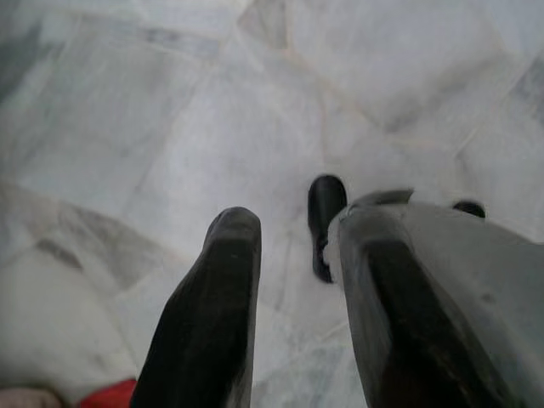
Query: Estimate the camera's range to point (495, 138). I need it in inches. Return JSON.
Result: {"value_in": 25.0}
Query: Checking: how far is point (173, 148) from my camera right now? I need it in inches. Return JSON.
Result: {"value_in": 24.9}
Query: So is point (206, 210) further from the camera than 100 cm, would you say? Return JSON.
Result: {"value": false}
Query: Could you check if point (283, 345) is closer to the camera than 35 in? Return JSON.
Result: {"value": true}
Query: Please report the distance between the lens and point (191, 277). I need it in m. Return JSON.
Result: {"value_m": 0.069}
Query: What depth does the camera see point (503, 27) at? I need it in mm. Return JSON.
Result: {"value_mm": 628}
